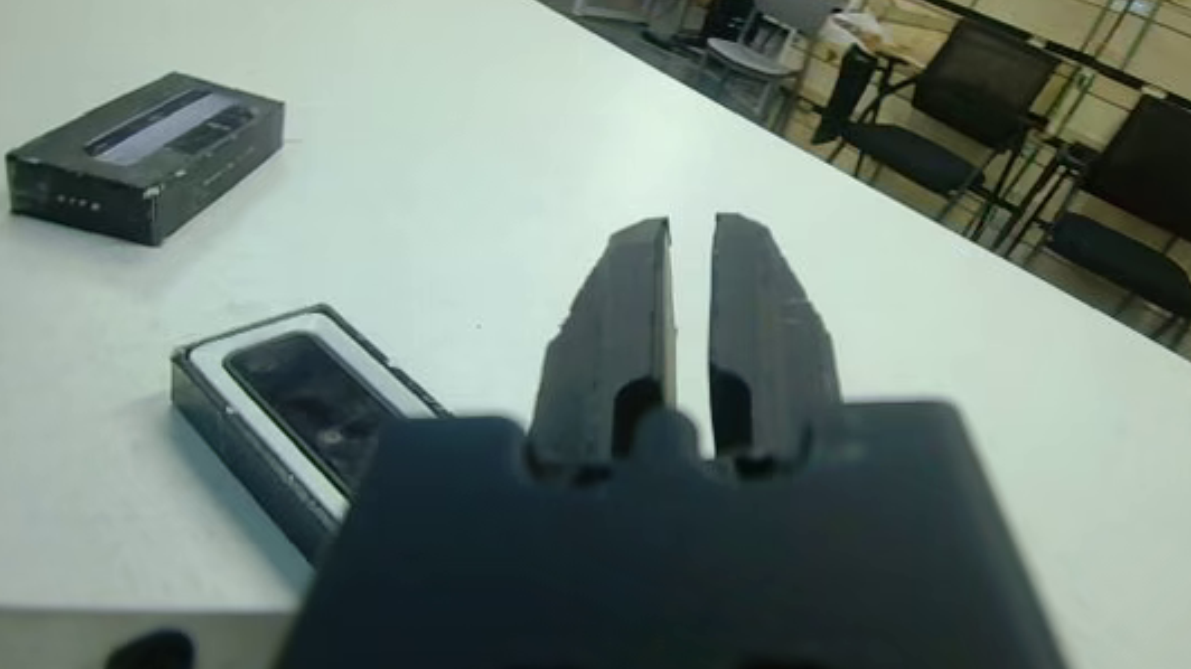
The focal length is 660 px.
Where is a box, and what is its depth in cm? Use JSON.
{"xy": [130, 171], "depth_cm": 25.3}
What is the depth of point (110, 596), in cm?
15.4
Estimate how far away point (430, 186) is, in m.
0.373
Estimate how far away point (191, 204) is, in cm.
27.7
